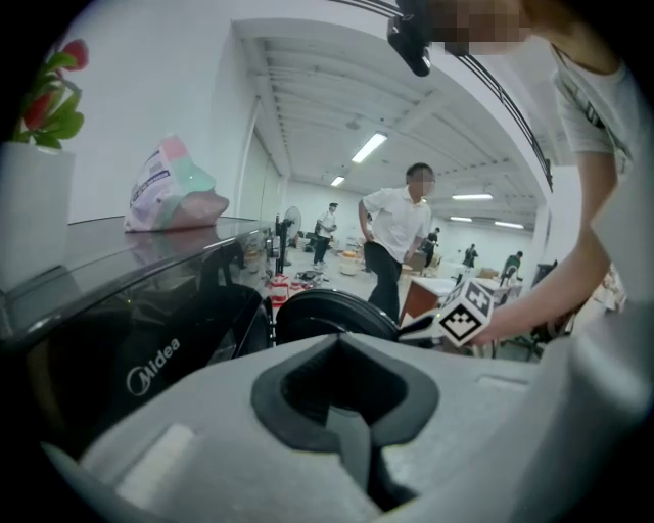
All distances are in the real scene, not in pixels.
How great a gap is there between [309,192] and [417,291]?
4753 mm

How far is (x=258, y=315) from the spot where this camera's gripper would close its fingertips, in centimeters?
21.2

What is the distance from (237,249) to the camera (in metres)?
0.170

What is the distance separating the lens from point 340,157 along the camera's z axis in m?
3.482

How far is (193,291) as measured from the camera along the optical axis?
89mm

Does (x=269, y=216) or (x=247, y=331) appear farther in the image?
(x=269, y=216)

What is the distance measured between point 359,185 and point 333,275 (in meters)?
3.312

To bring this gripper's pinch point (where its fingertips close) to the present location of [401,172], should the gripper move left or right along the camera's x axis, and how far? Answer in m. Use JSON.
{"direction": "right", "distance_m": 1.796}

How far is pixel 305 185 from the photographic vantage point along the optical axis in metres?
4.969

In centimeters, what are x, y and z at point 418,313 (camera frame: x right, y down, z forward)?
(81.7, 51.4, 130.4)

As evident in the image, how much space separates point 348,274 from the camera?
3.603m

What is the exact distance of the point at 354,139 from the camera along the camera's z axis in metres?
2.535

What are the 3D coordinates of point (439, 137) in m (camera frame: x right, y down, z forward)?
(1.710, -1.936, 1.757)

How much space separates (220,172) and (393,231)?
169.1 centimetres

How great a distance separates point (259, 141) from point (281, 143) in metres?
0.782

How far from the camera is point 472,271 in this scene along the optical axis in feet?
14.074

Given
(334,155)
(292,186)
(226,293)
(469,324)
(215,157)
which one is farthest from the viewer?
(292,186)

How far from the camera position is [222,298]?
0.134m

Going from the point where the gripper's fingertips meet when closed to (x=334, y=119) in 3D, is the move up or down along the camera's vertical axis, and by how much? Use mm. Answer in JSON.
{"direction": "up", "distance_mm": 2315}

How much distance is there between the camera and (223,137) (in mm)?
1015

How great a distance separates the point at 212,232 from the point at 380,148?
353.6 cm

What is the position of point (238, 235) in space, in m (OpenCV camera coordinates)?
(-0.119, -0.030, 0.178)

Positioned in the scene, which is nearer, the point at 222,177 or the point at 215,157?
the point at 215,157

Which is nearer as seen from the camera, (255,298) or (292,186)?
(255,298)

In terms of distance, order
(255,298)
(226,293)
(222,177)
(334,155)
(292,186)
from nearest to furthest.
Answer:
(226,293) < (255,298) < (222,177) < (334,155) < (292,186)

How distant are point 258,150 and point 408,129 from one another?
2.543 metres

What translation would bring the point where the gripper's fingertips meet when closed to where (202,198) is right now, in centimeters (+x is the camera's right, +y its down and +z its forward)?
(-16.8, -12.8, 4.1)
